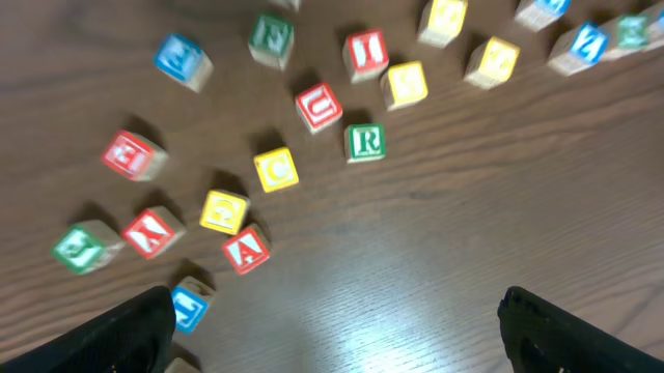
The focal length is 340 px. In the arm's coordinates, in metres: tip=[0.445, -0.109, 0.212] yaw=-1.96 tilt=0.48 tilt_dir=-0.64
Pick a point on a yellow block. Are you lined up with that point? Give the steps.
Yellow block: at (224, 208)
Going straight down, the gripper lands at: (303, 224)
Error right in the picture ≈ -0.065 m
Error up in the picture ≈ 0.017 m
Picture right, in the arm's axes = (cos(yaw), sin(yaw)) = (cos(-1.96), sin(-1.96)) = (-0.379, -0.925)
Picture up, in the arm's axes = (-sin(yaw), cos(yaw)) = (0.925, -0.379)
Move = error right * picture right + error up * picture up = -0.065 * (-0.379, -0.925) + 0.017 * (0.925, -0.379) = (0.040, 0.054) m
Goal = tip + move = (0.445, -0.109) + (0.040, 0.054) = (0.485, -0.055) m
Distance to move = sqrt(0.040^2 + 0.054^2) = 0.067 m
Lined up (within 0.02 m)? 0.067 >= 0.02, so no
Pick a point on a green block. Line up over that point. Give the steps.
Green block: at (365, 135)
Going straight down, the gripper lands at: (303, 224)
Error right in the picture ≈ 0.051 m
Error up in the picture ≈ 0.078 m
Picture right, in the arm's axes = (cos(yaw), sin(yaw)) = (cos(-1.96), sin(-1.96)) = (-0.379, -0.925)
Picture up, in the arm's axes = (-sin(yaw), cos(yaw)) = (0.925, -0.379)
Move = error right * picture right + error up * picture up = 0.051 * (-0.379, -0.925) + 0.078 * (0.925, -0.379) = (0.053, -0.077) m
Goal = tip + move = (0.445, -0.109) + (0.053, -0.077) = (0.498, -0.186) m
Distance to move = sqrt(0.053^2 + (-0.077)^2) = 0.093 m
Already lined up (within 0.02 m)? 0.093 >= 0.02, so no
